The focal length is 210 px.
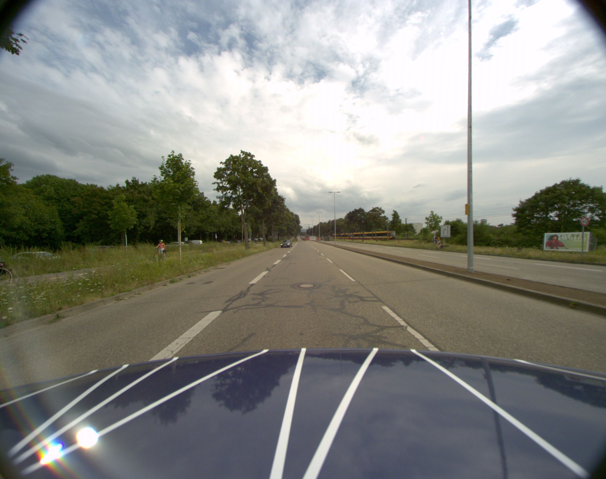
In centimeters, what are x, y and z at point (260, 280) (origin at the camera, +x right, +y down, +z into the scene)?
(-185, 162, 894)

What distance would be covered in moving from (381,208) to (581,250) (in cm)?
3588

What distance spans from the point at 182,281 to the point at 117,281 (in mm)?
2128

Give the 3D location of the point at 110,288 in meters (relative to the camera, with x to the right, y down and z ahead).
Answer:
(-6.21, 1.51, 6.81)

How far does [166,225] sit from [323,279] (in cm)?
4762

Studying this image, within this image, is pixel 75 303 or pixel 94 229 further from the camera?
pixel 94 229

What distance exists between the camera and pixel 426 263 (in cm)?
1377

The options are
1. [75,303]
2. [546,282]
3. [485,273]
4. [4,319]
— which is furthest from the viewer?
[485,273]

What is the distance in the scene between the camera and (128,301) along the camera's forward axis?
248 inches

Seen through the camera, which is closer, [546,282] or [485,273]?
[546,282]

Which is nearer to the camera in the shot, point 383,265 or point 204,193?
point 383,265

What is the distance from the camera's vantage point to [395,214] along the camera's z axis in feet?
139

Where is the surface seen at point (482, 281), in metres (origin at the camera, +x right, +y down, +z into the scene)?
(6.13, 1.34, 7.31)

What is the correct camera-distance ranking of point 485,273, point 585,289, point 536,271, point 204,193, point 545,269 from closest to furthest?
point 585,289 < point 485,273 < point 536,271 < point 545,269 < point 204,193

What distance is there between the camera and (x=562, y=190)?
33977mm

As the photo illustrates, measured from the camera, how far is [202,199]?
5438 centimetres

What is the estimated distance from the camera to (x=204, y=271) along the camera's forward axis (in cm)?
1144

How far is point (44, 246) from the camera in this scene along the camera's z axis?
86.7ft

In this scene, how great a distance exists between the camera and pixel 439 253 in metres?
25.5

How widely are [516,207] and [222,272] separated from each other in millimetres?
52175

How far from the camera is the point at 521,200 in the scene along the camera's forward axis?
1515 inches

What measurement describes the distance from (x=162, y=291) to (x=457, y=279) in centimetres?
1061

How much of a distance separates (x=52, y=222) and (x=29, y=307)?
1250 inches
